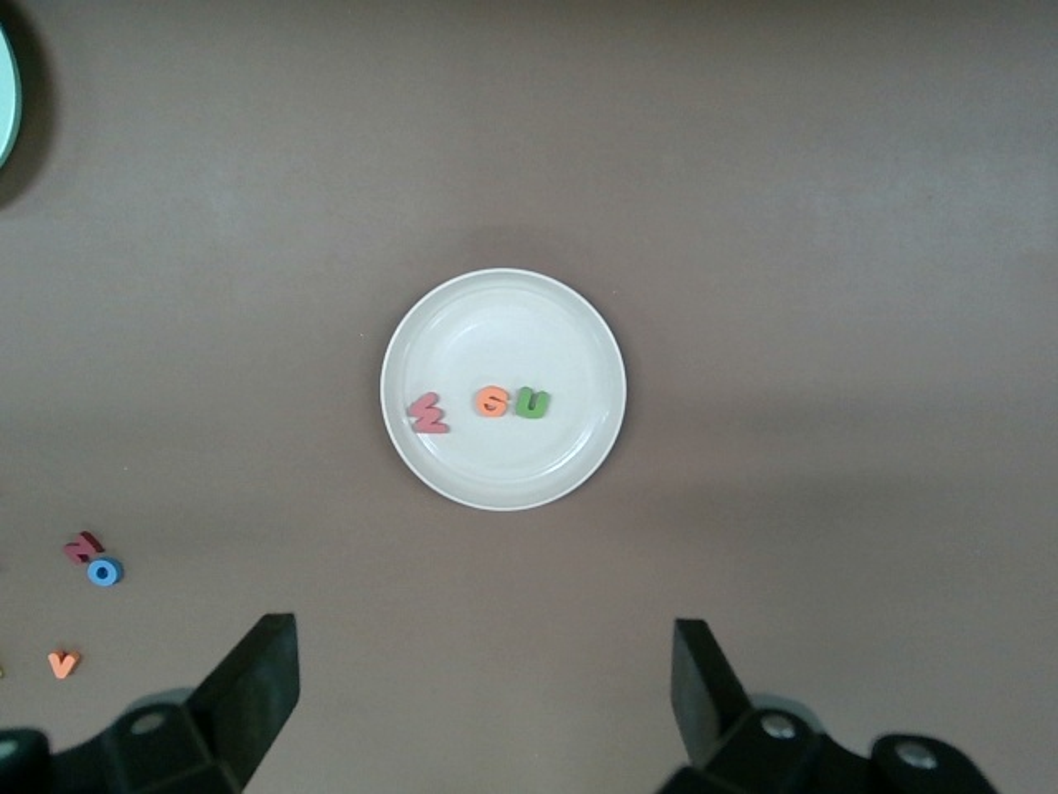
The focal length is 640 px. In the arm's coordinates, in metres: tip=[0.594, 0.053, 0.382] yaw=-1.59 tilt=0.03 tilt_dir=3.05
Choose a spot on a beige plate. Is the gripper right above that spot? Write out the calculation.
Beige plate: pixel (495, 478)
Where the gripper would land: (516, 405)
Error right in the picture ≈ -0.020 m
Error up in the picture ≈ -0.063 m
Picture right, in the arm's axes = (cos(yaw), sin(yaw)) = (cos(-1.59), sin(-1.59)) = (-0.019, -1.000)
Picture up, in the arm's axes = (-sin(yaw), cos(yaw)) = (1.000, -0.019)
Move = error right × picture right + error up × picture up = -0.020 × (-0.019, -1.000) + (-0.063) × (1.000, -0.019) = (-0.063, 0.021) m
Target = tip + move = (0.594, 0.053) + (-0.063, 0.021) = (0.531, 0.074) m
Length of the move = √((-0.063)² + 0.021²) = 0.066 m
Lined up (within 0.02 m)? 0.066 ≥ 0.02, so no
